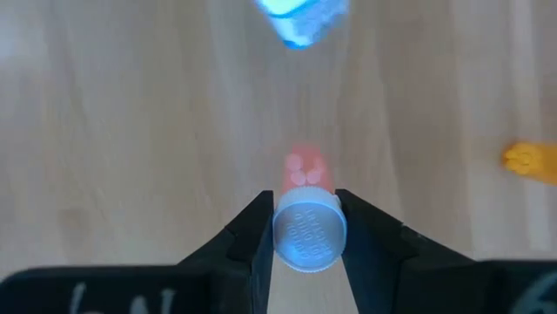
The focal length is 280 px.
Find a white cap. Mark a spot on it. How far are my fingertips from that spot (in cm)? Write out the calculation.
Where the fingertips would meet: at (303, 203), depth ≈ 10.9 cm
White cap: at (308, 219), depth ≈ 9.0 cm
Ahead = object depth − fingertip depth = 9.0 − 10.9 = -1.9 cm
Right of the fingertips ≈ 0.0 cm
Down from the fingertips ≈ 0.2 cm
Distance = √(ahead² + right² + down²) = √((-1.9)² + 0.0² + 0.2²) = 1.9 cm
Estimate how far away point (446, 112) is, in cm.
18.3
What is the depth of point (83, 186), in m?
0.242
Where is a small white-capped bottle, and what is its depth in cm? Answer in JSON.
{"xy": [302, 17], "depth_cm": 11.1}
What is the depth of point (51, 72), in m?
0.235
